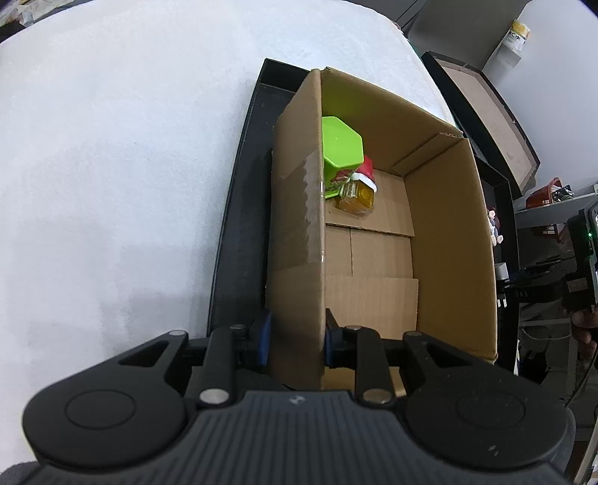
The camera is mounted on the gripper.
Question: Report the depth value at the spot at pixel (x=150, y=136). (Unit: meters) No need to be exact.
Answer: 0.21 m

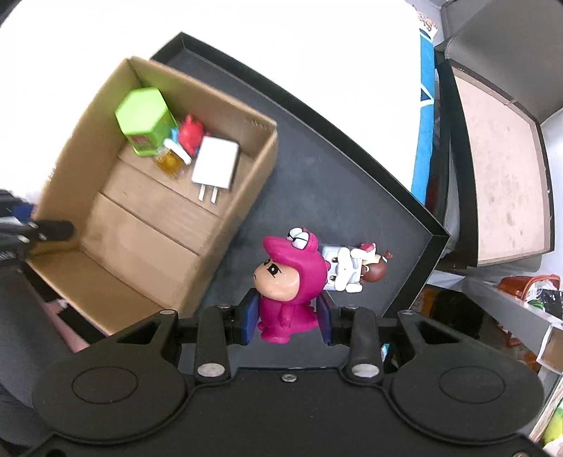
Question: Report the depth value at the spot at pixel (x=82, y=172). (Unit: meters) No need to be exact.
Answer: 0.19 m

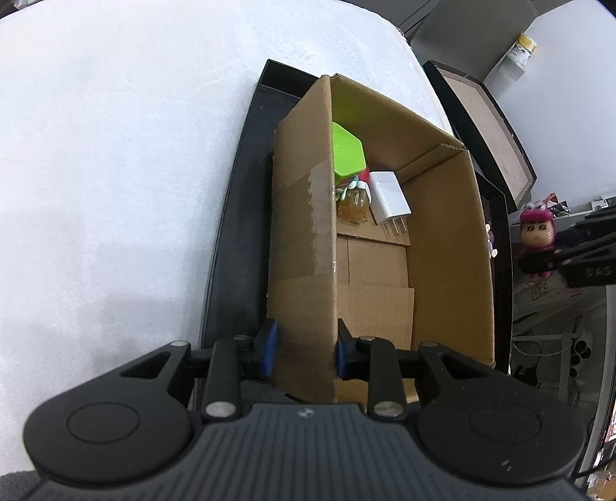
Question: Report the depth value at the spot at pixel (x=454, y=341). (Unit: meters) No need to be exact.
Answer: 0.21 m

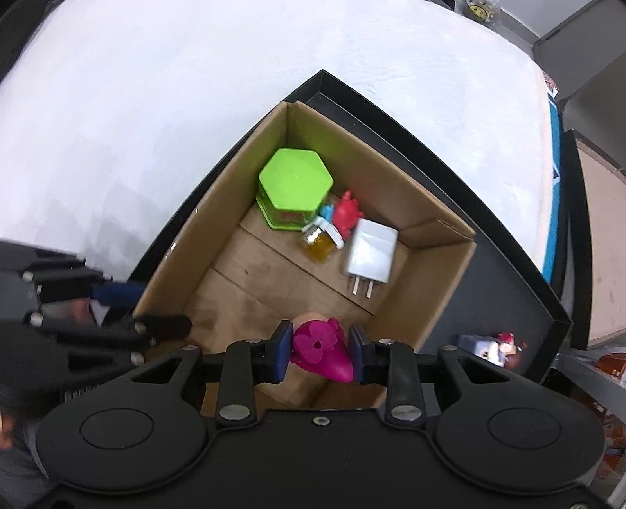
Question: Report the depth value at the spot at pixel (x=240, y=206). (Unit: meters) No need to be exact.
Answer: 0.22 m

